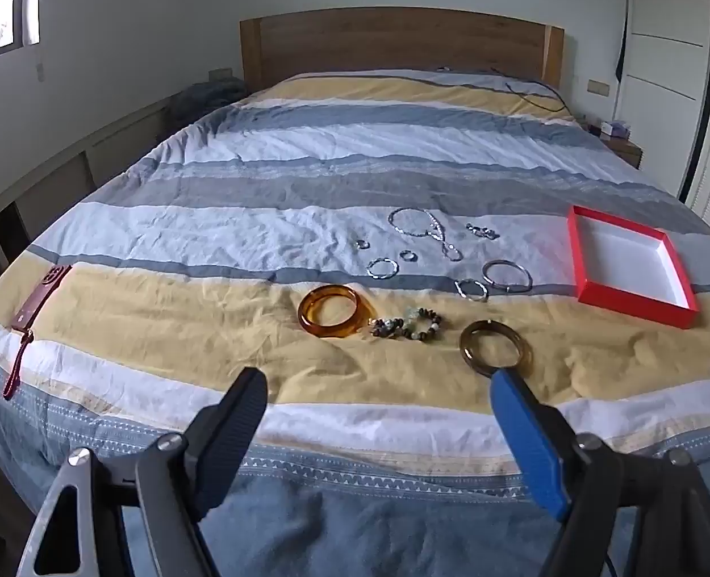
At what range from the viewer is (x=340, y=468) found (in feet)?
0.79

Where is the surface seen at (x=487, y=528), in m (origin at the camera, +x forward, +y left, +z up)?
(0.198, -0.092, -0.177)

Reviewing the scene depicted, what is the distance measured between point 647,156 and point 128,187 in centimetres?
234.5

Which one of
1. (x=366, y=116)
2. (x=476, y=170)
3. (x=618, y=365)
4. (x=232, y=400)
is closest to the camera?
(x=232, y=400)

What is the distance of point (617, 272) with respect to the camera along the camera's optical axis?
0.43 metres

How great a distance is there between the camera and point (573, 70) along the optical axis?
148.0 centimetres

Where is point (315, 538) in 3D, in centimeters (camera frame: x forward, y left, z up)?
(18.8, 2.9, -16.6)

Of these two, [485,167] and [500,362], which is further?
[485,167]

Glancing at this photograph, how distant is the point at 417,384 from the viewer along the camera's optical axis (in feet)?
1.04

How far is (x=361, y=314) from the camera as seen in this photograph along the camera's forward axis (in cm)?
39.1

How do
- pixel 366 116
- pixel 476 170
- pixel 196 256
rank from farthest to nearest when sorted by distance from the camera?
pixel 366 116 > pixel 476 170 > pixel 196 256

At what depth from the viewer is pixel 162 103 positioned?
5.246 feet

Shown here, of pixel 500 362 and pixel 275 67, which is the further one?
pixel 275 67

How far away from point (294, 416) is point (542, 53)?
83.45 inches

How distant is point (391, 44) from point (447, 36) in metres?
0.31

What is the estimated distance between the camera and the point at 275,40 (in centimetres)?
157.5

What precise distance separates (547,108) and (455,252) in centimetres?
134.1

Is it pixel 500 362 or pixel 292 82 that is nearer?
pixel 500 362

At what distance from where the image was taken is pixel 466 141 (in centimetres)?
88.7

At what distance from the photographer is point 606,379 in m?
0.30

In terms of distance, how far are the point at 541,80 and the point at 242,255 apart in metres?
1.94

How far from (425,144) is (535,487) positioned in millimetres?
907

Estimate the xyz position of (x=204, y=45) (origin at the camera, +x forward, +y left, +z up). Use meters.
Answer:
(1.611, 0.956, 1.465)
